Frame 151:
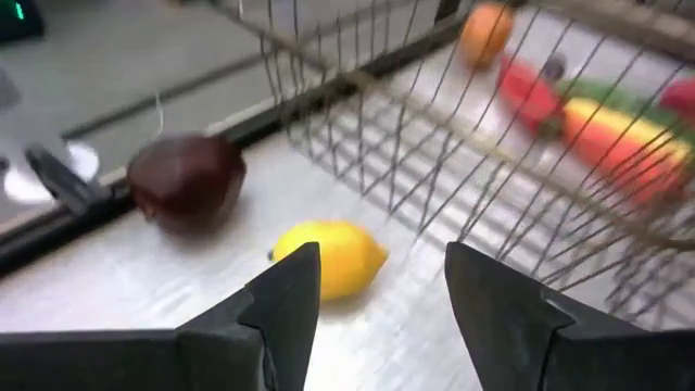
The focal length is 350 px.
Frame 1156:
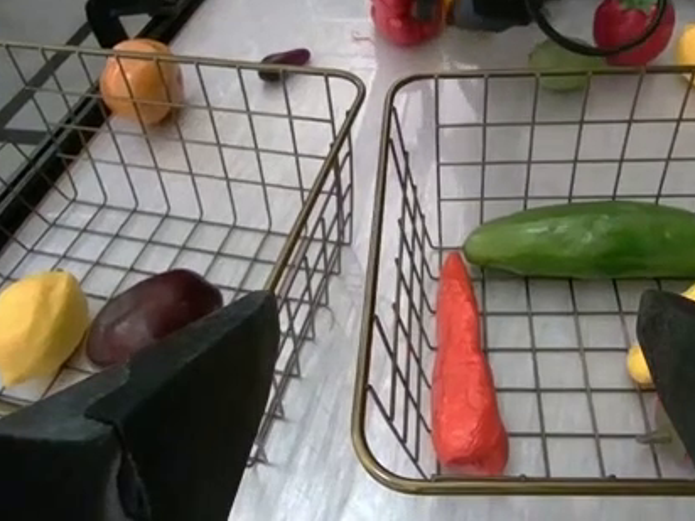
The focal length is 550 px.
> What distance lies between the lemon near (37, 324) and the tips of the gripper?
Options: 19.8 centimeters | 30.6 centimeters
30.6 centimeters
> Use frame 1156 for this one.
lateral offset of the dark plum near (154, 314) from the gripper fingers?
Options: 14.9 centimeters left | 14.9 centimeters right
14.9 centimeters left
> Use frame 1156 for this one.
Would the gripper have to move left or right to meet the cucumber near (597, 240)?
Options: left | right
right
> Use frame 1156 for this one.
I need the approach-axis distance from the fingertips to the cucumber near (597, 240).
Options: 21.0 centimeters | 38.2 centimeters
21.0 centimeters
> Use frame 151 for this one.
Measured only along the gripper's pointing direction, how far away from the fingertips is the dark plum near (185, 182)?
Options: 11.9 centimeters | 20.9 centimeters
11.9 centimeters
